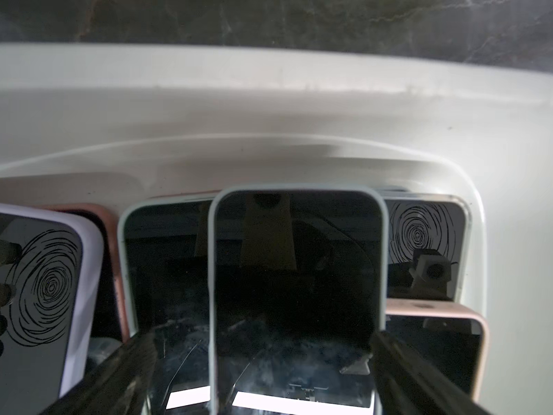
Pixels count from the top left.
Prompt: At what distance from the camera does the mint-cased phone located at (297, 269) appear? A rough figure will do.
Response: The mint-cased phone located at (297, 269) sits 10 cm from the camera.

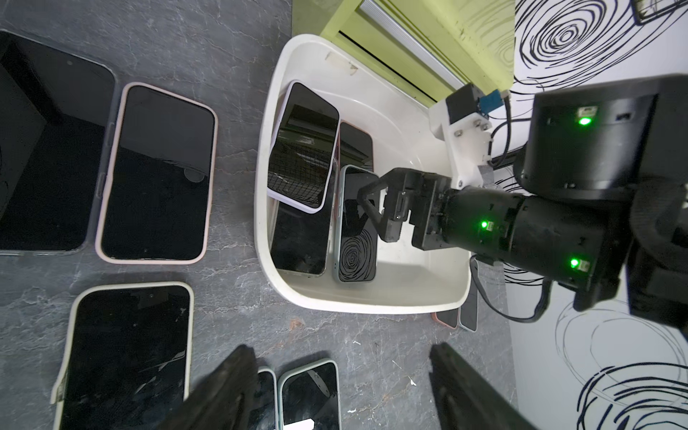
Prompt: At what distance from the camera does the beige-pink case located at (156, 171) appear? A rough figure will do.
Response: The beige-pink case located at (156, 171) sits 21 cm from the camera.

